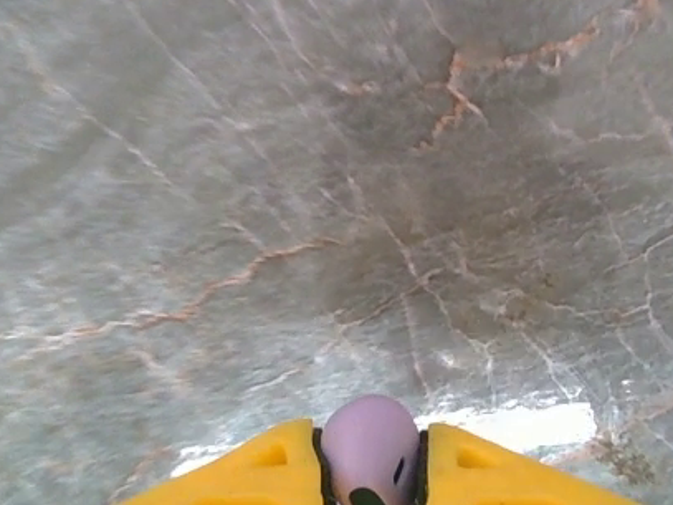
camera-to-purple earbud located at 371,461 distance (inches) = 3
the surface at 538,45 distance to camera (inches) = 4
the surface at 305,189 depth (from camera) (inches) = 4
